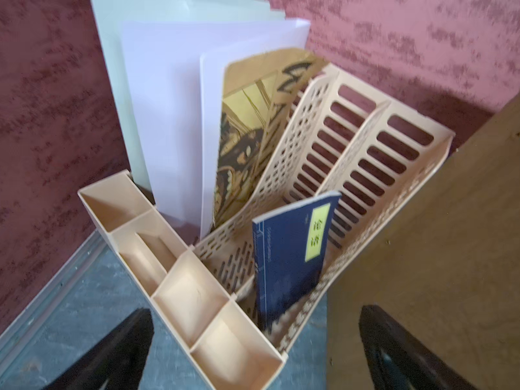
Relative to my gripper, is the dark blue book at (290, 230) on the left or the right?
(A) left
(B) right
(B) right
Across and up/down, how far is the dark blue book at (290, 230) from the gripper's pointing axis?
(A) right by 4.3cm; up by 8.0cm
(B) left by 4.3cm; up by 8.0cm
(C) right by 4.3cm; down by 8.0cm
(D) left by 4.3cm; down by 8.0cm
(C) right by 4.3cm; down by 8.0cm
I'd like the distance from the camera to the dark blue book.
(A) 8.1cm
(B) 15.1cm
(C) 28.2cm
(C) 28.2cm
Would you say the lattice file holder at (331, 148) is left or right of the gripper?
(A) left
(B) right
(B) right
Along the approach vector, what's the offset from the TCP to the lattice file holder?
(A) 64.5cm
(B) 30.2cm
(B) 30.2cm
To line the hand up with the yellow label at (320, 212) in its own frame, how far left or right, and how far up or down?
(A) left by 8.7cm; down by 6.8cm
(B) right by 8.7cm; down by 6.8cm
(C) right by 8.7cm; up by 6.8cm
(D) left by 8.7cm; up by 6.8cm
(B) right by 8.7cm; down by 6.8cm
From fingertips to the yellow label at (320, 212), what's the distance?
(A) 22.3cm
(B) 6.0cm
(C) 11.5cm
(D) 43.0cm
(A) 22.3cm
